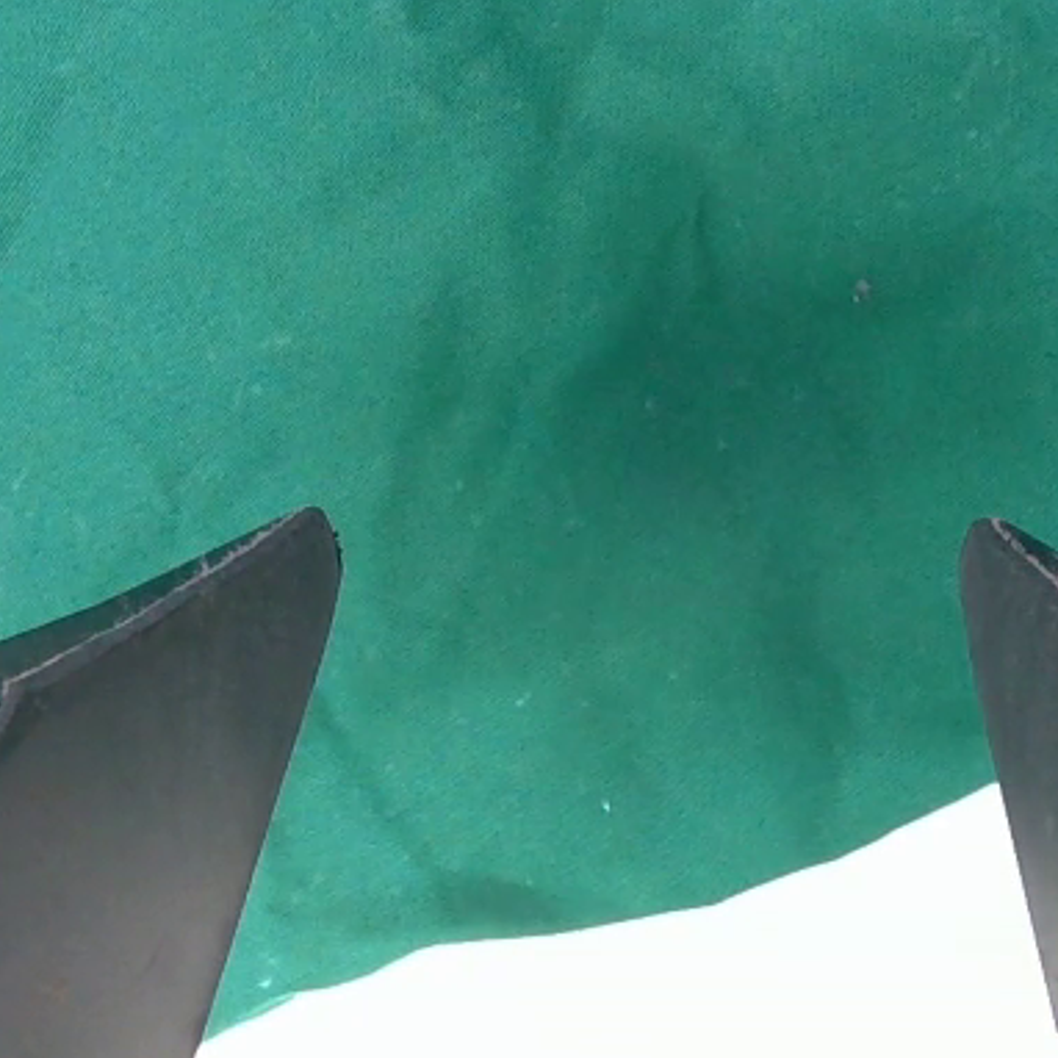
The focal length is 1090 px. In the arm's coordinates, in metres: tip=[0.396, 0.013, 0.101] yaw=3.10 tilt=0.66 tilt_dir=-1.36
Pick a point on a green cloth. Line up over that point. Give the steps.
Green cloth: pixel (668, 184)
Spot straight below the gripper: (725, 421)
Error right in the picture ≈ -0.011 m
Error up in the picture ≈ 0.046 m
Picture right, in the arm's axes = (cos(yaw), sin(yaw)) = (cos(3.10), sin(3.10)) = (-0.999, 0.042)
Picture up, in the arm's axes = (-sin(yaw), cos(yaw)) = (-0.042, -0.999)
Move = error right · picture right + error up · picture up = -0.011 · (-0.999, 0.042) + 0.046 · (-0.042, -0.999) = (0.009, -0.046) m
Target = tip + move = (0.396, 0.013) + (0.009, -0.046) = (0.405, -0.033) m
Length of the move = √(0.009² + (-0.046)²) = 0.047 m
Lined up already (within 0.02 m)? 0.047 ≥ 0.02, so no
